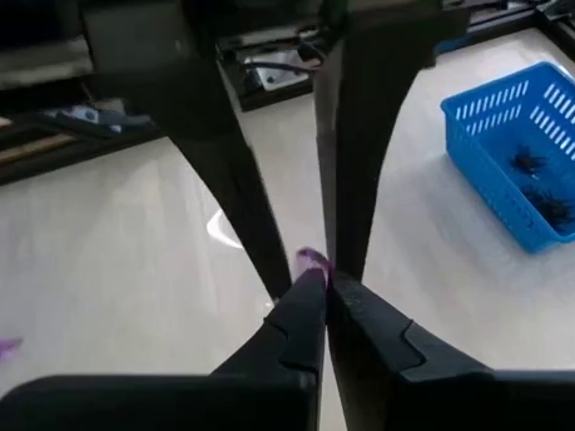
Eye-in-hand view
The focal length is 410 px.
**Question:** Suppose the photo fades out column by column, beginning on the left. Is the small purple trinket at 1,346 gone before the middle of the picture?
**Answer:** yes

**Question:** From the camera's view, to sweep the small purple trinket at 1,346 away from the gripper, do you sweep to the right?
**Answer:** no

